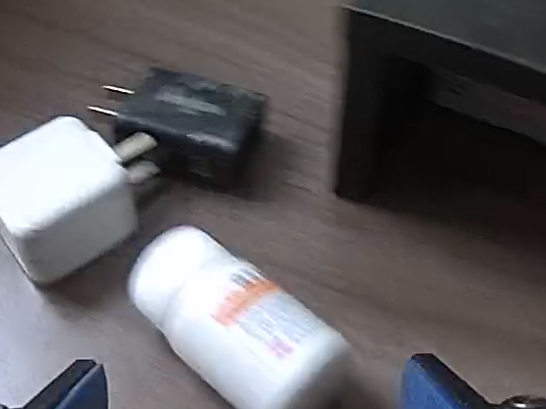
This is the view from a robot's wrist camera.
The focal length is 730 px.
Can you estimate how wide the pill bottle actually is?
a. 14.6 cm
b. 6.7 cm
c. 3.1 cm
d. 31.6 cm
c.
Estimate the actual length of the pill bottle.
a. 6.4 cm
b. 3.8 cm
a.
Let me know the depth of the pill bottle.
a. 17.8 cm
b. 37.6 cm
a.
